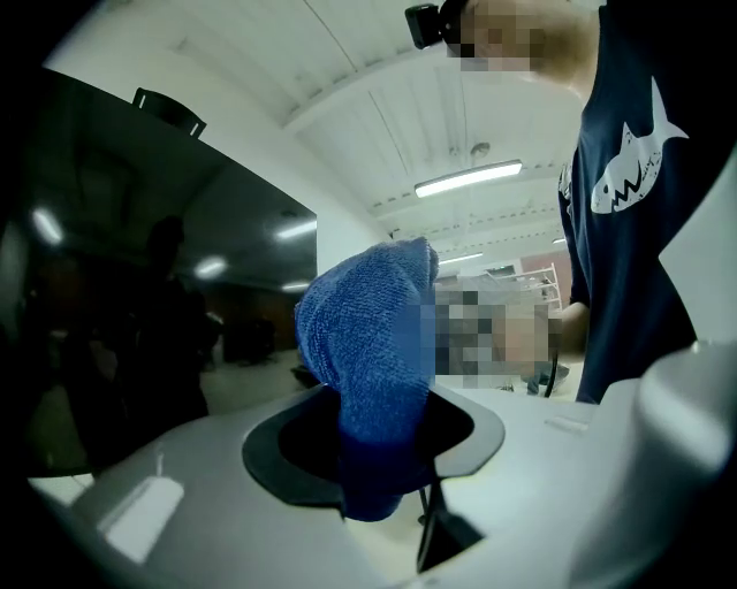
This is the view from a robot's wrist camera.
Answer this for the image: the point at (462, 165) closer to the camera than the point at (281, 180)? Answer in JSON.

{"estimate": false}

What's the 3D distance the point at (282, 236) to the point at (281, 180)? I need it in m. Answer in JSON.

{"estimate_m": 0.86}

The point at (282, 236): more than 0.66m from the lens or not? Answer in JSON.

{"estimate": false}

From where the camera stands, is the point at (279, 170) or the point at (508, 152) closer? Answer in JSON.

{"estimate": "point at (279, 170)"}

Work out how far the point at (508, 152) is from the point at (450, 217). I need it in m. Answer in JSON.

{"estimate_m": 1.61}

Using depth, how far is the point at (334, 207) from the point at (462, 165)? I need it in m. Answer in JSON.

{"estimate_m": 1.64}

